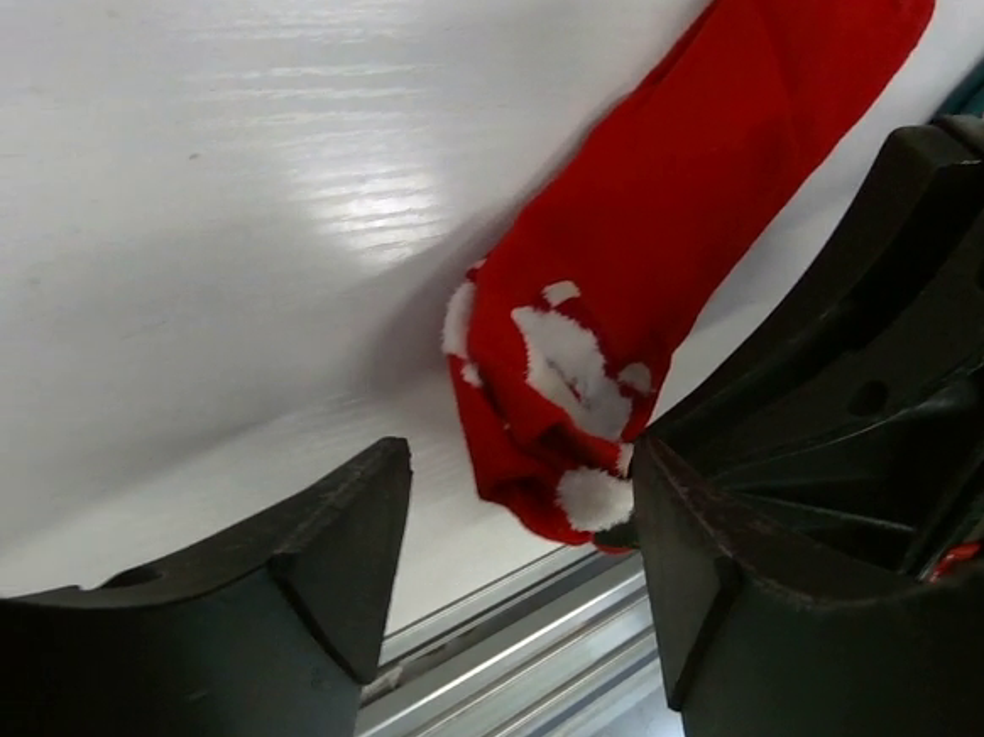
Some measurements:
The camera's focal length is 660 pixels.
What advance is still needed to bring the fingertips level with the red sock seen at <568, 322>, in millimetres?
52 mm more.

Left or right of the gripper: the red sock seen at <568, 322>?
Going by the photo, right.

